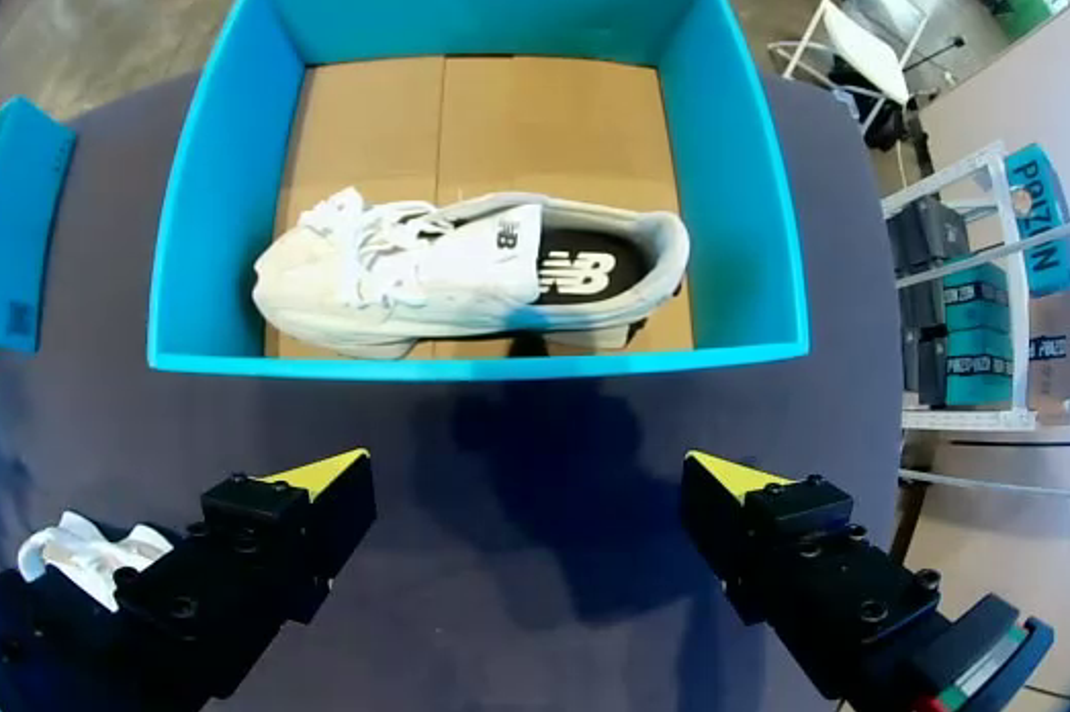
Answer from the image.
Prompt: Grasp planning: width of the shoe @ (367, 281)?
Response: 76 mm.

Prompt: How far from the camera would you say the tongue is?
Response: 217 mm.

